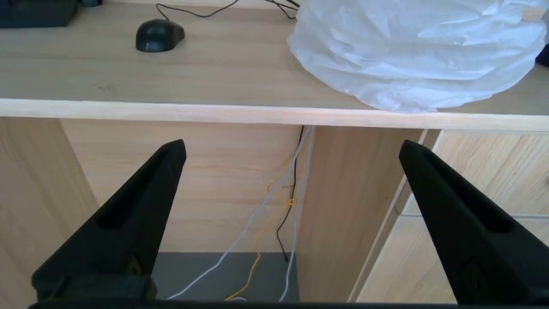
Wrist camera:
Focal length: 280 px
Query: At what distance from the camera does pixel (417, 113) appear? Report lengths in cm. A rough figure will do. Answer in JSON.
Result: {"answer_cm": 25}
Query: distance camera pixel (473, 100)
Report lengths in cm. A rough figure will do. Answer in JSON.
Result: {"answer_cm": 24}
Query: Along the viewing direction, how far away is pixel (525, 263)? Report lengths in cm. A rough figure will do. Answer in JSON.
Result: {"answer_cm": 7}
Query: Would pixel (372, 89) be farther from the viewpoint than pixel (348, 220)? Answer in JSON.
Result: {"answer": false}
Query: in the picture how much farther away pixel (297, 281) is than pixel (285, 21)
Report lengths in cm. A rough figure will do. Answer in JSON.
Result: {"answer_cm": 49}
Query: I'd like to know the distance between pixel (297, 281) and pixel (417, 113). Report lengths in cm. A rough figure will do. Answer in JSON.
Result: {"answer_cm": 90}
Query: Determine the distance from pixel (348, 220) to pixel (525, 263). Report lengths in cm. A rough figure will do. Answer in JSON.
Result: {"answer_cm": 44}
